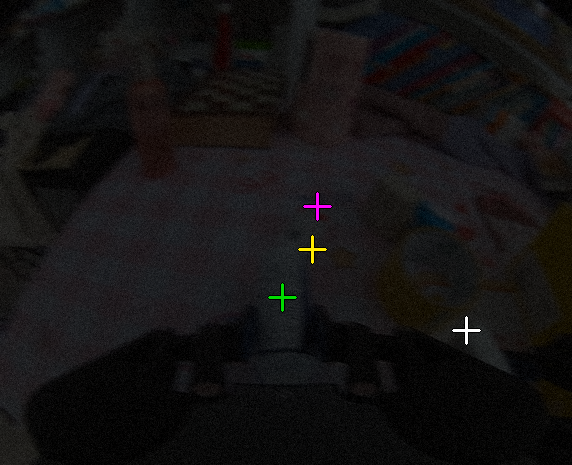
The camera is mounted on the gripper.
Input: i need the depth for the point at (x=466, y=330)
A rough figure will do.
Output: 0.12 m
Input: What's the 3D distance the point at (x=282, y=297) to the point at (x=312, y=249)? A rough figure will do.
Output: 0.09 m
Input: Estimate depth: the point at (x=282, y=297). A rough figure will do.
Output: 0.13 m
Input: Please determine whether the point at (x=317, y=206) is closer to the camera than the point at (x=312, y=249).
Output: nope
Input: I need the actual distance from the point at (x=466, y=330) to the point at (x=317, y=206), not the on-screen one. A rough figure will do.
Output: 0.18 m
